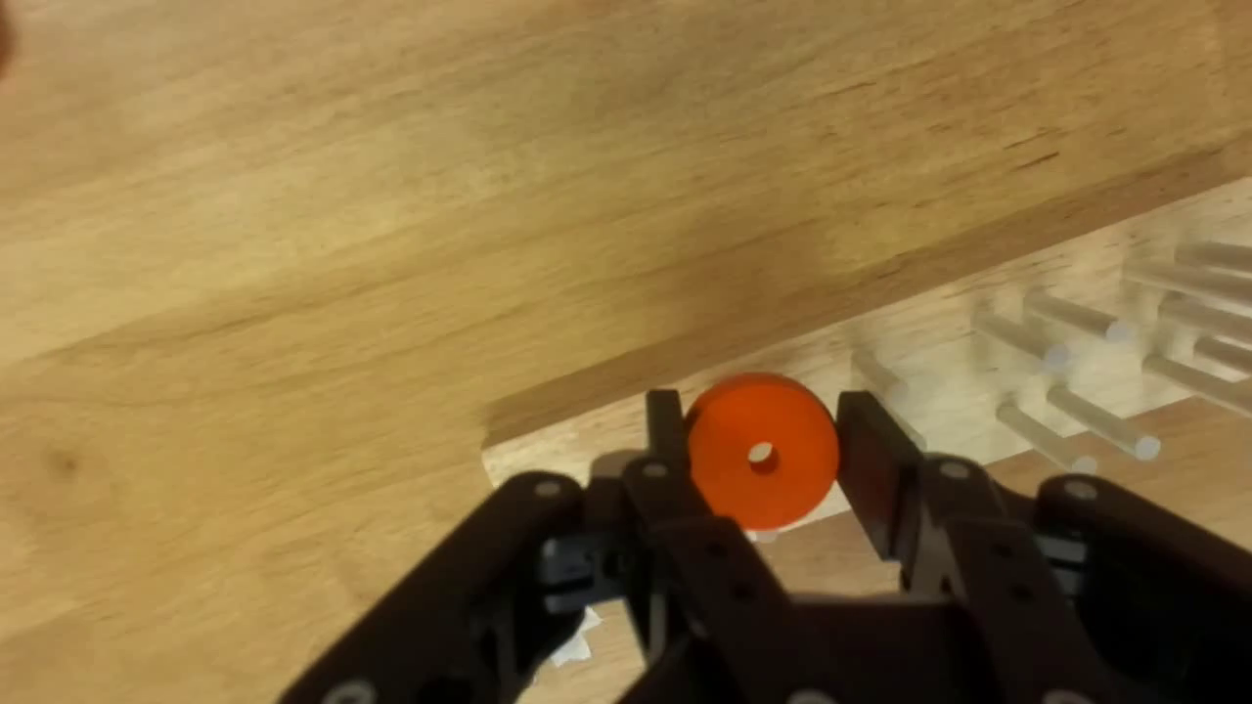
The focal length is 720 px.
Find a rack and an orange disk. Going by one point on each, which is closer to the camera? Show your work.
Rack: at (576, 429), depth ≈ 19.8 cm
Orange disk: at (723, 480), depth ≈ 16.2 cm
Compare the depths: 16.2 < 19.8
Closer: orange disk
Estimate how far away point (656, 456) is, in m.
0.131
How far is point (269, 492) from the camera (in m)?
0.216
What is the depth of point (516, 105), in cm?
18.8
